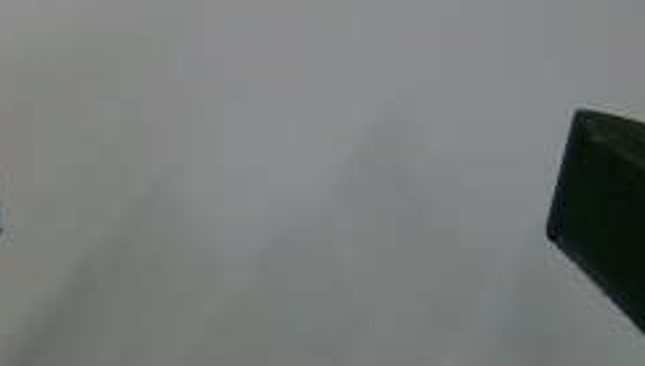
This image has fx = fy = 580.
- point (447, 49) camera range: 0.169 metres.
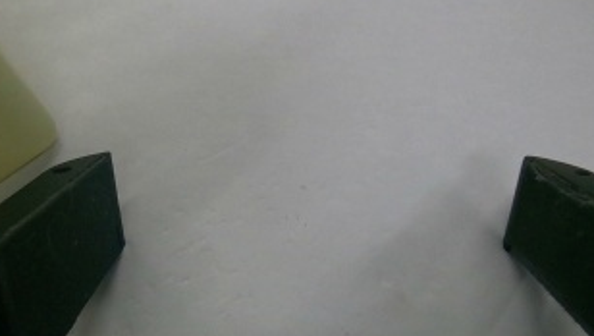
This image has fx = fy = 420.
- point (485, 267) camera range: 0.097 metres.
